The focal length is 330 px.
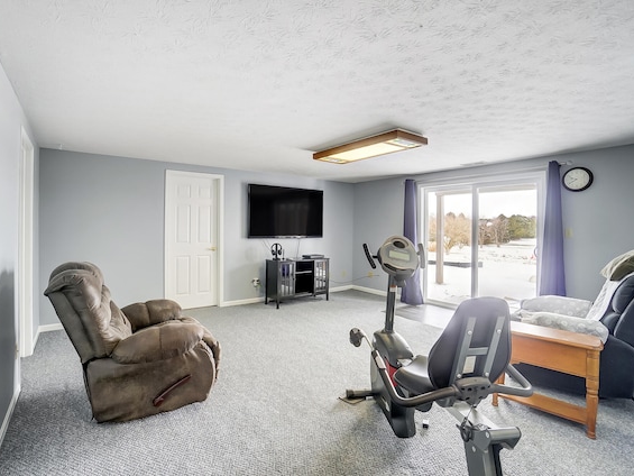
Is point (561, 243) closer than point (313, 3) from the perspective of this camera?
No

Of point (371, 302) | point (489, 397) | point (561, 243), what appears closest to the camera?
point (489, 397)

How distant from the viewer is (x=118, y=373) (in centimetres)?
208

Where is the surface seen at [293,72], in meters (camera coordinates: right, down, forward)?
(-0.15, -1.01, 2.01)

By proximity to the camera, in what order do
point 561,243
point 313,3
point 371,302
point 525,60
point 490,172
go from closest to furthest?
point 313,3
point 525,60
point 561,243
point 490,172
point 371,302

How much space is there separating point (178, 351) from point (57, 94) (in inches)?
80.2

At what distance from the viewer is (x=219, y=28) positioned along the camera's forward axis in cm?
157

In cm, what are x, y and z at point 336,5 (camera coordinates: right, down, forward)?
(8, -99, 141)

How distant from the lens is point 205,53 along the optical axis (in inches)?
70.3

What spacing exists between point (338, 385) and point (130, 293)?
10.7 feet

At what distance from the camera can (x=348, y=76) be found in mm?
2075

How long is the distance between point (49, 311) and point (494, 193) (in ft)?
20.2

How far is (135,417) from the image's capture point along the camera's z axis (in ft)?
7.07

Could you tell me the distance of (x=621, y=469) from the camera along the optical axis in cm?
182

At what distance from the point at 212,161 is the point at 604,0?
166 inches

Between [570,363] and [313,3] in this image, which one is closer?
[313,3]

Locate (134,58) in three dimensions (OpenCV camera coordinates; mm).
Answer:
(-1035, -1011, 1835)

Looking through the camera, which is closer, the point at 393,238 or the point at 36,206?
the point at 393,238

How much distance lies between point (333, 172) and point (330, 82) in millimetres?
3369

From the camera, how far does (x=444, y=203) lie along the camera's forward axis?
5.64 metres

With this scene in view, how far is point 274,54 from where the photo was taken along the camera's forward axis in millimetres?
1803

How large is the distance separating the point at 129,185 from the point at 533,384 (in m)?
5.03

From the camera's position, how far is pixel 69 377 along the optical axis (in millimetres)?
2731
